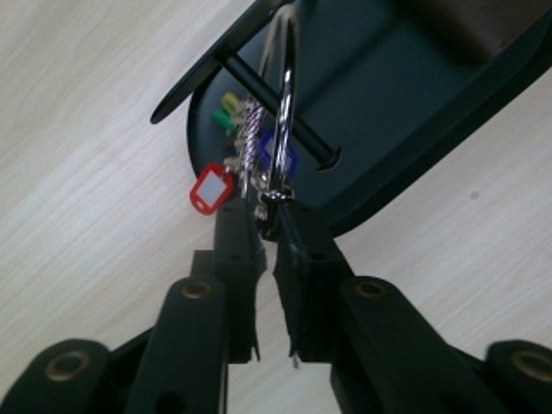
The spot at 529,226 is 0 millimeters above the table.
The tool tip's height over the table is 170 millimeters.
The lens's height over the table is 281 millimeters.
